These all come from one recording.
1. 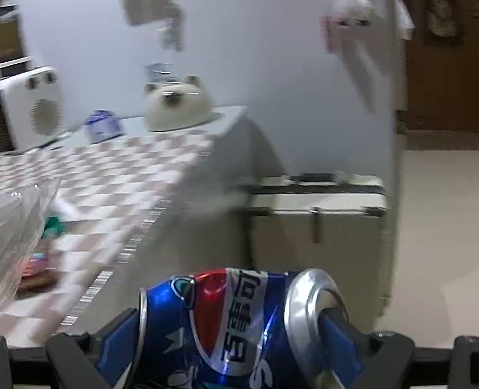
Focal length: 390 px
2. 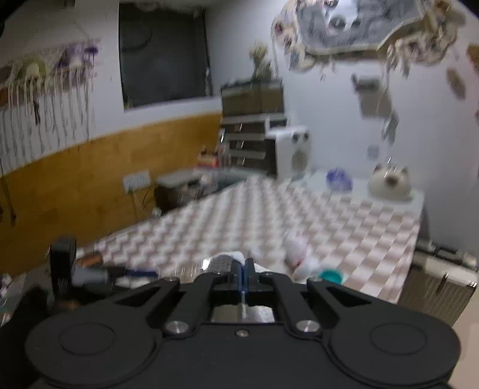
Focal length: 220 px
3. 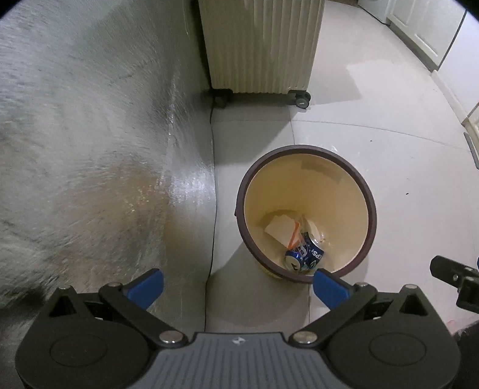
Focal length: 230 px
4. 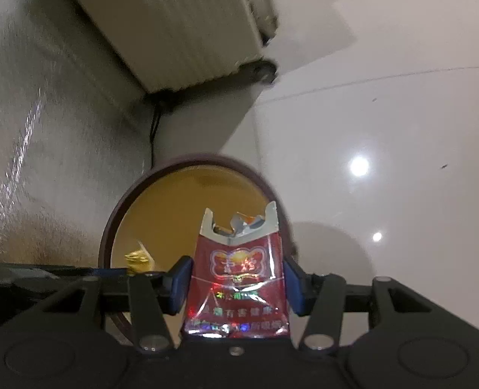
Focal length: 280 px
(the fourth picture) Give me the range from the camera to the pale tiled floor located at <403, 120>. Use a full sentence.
The pale tiled floor located at <403, 120> is at a depth of 54.3 centimetres.
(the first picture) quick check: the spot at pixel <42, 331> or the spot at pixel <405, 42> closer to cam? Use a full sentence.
Comparing the spot at pixel <42, 331> with the spot at pixel <405, 42>, the nearer to the camera is the spot at pixel <42, 331>.
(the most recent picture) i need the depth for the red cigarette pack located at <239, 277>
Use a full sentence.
The camera is separated from the red cigarette pack located at <239, 277> by 11.7 centimetres.
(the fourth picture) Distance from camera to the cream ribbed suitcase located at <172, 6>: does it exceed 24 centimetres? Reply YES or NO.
YES
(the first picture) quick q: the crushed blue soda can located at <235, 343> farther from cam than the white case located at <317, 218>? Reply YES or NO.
NO
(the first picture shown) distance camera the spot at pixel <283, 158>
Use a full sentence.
From where the picture was taken, the spot at pixel <283, 158> is about 106.9 centimetres away.
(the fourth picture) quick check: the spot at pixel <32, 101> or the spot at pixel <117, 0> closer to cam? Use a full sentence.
Of the two, the spot at pixel <32, 101> and the spot at pixel <117, 0>, the one nearest the camera is the spot at pixel <32, 101>.
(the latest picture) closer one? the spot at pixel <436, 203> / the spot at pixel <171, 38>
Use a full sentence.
Out of the spot at pixel <436, 203> and the spot at pixel <171, 38>, closest to the camera is the spot at pixel <436, 203>.
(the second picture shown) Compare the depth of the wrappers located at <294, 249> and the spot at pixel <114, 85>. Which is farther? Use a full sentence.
Of the wrappers located at <294, 249> and the spot at pixel <114, 85>, the camera is farther from the spot at pixel <114, 85>.
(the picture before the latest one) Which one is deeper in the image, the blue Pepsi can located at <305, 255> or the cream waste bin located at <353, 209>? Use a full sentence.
Ranking the cream waste bin located at <353, 209> and the blue Pepsi can located at <305, 255> by depth, the farther comes out as the blue Pepsi can.
